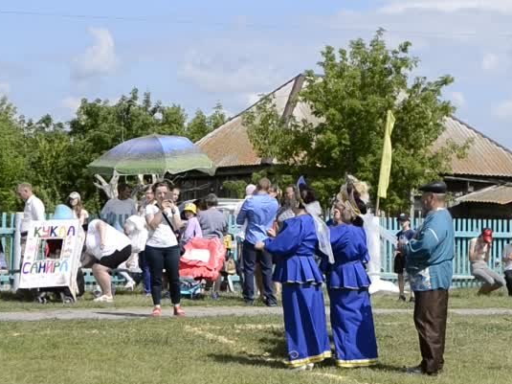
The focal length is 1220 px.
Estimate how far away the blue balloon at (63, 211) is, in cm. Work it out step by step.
Edge pixels: (52, 216), (75, 215)
Physical size ≈ 35.1 cm
Size in the image = √((75 - 52)² + (216 - 215)²) = 23 px
Distance = focal length · physical size / size in the image = 1220 · 35.1 / 23 = 1861.8 cm
